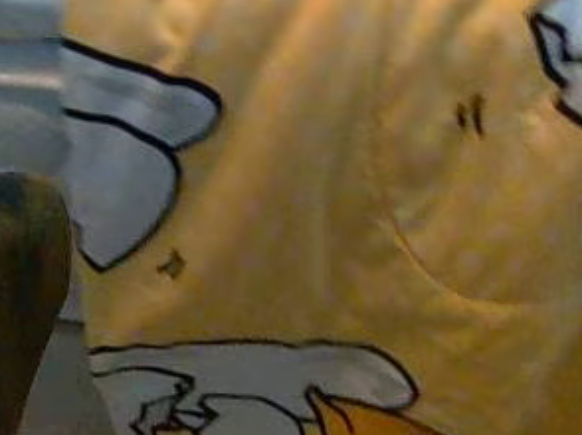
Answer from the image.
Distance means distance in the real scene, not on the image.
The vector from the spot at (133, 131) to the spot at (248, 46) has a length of 0.078 m.
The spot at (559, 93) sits 0.381 m from the camera.
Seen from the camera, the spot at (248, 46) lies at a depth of 0.394 m.
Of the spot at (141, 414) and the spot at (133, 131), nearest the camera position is the spot at (133, 131).
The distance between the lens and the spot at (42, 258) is 0.091 m.
